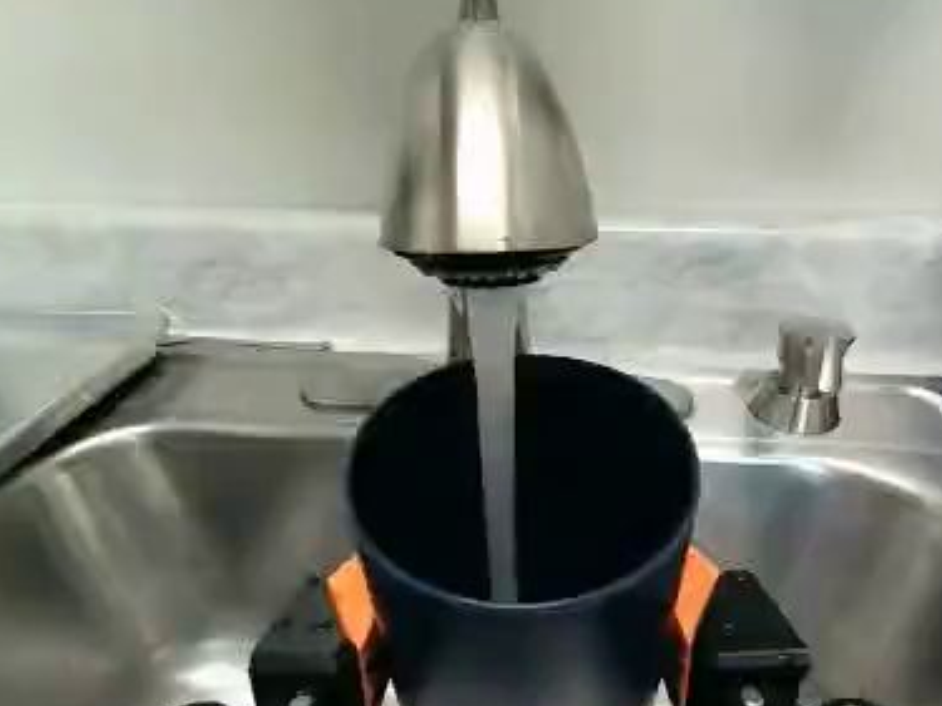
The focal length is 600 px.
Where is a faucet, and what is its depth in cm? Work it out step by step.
Pixel: (795, 398)
Opposite edges: (789, 430), (809, 321)
Size in pixels = sqrt((809 - 789)^2 + (430 - 321)^2) = 111 px
True size: about 6.7 cm
Distance = focal length * true size / size in pixels = 600 * 6.7 / 111 = 36.2 cm
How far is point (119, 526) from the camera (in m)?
0.393
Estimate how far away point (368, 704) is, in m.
0.144
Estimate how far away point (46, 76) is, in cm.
41.7
